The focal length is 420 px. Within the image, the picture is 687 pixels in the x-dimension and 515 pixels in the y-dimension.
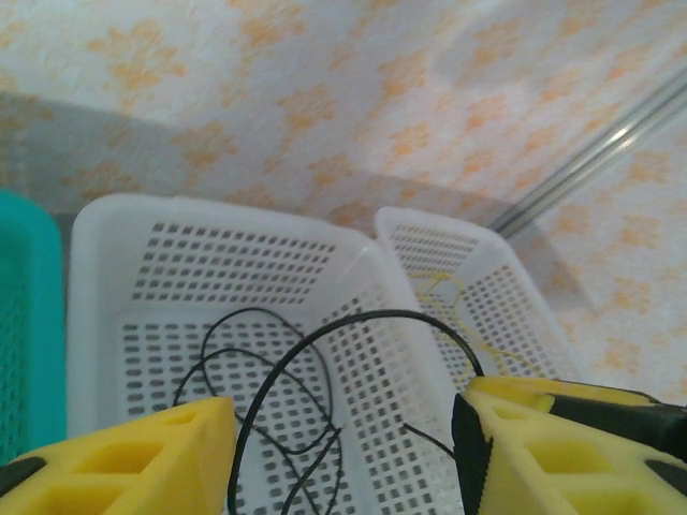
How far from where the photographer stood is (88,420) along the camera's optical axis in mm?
195

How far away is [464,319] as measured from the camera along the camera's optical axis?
0.602m

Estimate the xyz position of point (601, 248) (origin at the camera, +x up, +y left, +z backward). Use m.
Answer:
(0.016, -0.409, -0.651)

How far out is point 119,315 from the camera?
0.326 metres

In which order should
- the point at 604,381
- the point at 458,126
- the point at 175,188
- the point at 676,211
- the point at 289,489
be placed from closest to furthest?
the point at 289,489 → the point at 175,188 → the point at 458,126 → the point at 676,211 → the point at 604,381

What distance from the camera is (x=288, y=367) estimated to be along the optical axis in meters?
0.391

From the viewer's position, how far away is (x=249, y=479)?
31.5cm

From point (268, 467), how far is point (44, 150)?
29.5cm

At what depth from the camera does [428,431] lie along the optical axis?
33.7 cm

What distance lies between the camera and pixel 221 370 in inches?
13.88

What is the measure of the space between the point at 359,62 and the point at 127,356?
30.0 centimetres

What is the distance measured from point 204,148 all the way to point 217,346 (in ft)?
0.567

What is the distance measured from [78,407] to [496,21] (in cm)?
42.3

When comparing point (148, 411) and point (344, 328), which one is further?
point (344, 328)

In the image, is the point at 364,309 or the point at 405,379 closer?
the point at 405,379

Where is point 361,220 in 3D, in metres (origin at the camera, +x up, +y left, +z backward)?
(0.052, -0.031, -0.575)

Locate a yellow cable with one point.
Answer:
(446,285)

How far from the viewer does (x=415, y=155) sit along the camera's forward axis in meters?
0.498
